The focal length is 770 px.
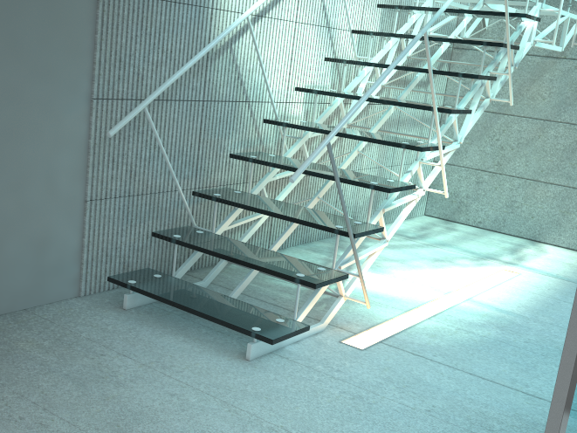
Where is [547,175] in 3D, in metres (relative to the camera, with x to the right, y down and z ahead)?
(1.72, -0.27, 5.26)

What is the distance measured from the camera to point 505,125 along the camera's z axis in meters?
5.38

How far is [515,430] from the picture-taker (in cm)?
245

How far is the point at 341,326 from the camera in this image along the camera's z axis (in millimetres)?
3180

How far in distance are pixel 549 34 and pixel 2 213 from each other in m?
3.83

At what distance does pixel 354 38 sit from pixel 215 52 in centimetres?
121

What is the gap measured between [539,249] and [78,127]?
10.9 feet

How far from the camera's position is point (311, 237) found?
14.9 feet

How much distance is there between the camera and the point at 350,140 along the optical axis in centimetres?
465

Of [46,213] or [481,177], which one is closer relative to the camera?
[46,213]

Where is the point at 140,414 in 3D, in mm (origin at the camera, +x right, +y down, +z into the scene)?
(-430, 576, 2221)

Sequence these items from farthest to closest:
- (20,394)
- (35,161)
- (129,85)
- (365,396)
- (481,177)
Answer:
1. (481,177)
2. (129,85)
3. (35,161)
4. (365,396)
5. (20,394)

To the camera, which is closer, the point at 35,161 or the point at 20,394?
the point at 20,394

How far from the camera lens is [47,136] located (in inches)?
111

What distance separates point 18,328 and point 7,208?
0.44 m

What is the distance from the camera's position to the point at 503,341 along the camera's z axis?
3.26 metres

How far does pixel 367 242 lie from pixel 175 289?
1.94m

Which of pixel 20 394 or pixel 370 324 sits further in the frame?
pixel 370 324

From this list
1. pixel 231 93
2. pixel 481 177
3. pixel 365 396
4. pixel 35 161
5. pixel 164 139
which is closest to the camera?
pixel 365 396

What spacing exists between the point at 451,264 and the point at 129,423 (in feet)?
8.76

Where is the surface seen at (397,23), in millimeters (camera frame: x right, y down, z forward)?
(664, -1181, 4809)

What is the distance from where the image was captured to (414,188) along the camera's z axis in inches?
130

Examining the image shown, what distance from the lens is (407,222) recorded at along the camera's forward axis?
5.47m
